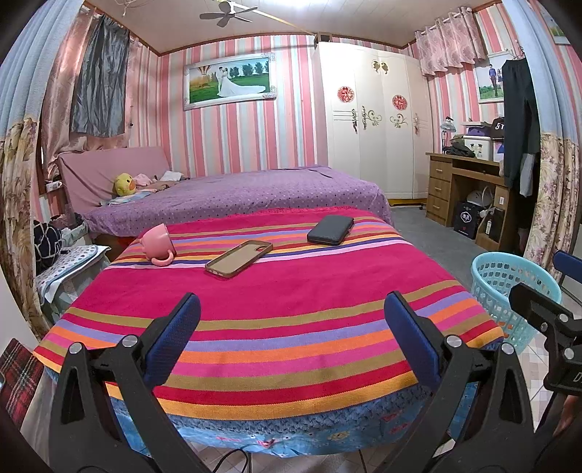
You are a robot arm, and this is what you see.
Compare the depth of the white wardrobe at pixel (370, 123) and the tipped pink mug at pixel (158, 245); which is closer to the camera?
tipped pink mug
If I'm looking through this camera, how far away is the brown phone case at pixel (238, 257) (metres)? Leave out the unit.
0.455
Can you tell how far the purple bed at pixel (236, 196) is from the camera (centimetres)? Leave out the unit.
125.1
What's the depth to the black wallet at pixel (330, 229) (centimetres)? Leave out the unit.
52.9
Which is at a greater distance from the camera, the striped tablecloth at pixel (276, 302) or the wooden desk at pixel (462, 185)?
wooden desk
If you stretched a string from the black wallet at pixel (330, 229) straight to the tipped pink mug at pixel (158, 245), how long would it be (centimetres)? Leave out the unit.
39.7
